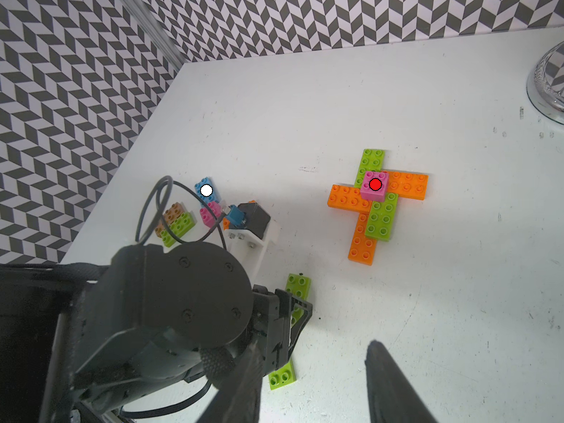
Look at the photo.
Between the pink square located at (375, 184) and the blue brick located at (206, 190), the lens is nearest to the pink square.
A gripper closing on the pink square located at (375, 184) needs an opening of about three centimetres.
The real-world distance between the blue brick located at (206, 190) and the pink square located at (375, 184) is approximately twenty-nine centimetres.
